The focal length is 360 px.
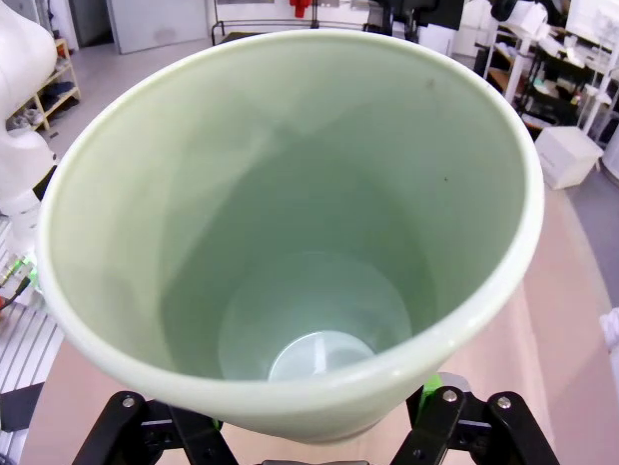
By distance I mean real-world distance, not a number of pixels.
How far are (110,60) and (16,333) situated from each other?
152.45 inches

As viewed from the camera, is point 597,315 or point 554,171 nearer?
point 597,315

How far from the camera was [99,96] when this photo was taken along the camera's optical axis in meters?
2.62

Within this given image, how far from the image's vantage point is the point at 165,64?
3.01 m

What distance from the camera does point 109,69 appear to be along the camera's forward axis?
3062 mm

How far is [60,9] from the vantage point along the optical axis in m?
3.11

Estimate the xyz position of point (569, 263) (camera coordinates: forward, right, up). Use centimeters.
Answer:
(38.2, 33.6, -3.8)

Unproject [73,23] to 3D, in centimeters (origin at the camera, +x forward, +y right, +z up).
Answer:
(342.5, -306.8, 274.5)

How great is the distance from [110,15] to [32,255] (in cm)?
394.5

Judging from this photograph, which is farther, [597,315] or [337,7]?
[337,7]

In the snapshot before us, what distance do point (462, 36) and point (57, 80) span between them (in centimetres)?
393.0

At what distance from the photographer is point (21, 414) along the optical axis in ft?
1.14

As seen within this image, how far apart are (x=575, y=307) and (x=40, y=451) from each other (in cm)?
58.5

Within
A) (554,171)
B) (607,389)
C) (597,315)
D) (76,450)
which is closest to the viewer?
(76,450)

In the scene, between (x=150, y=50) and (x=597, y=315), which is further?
(x=150, y=50)

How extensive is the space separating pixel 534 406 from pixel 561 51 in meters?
2.49

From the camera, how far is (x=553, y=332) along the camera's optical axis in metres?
0.32

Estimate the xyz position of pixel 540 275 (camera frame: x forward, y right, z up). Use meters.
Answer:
(0.369, 0.276, -0.050)

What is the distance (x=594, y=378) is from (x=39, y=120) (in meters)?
3.24

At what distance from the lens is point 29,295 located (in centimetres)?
47.5

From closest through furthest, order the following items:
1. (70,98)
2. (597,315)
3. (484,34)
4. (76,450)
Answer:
(76,450) < (597,315) < (70,98) < (484,34)

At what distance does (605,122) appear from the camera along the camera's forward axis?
202.9 centimetres

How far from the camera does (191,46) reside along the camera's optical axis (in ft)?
10.89
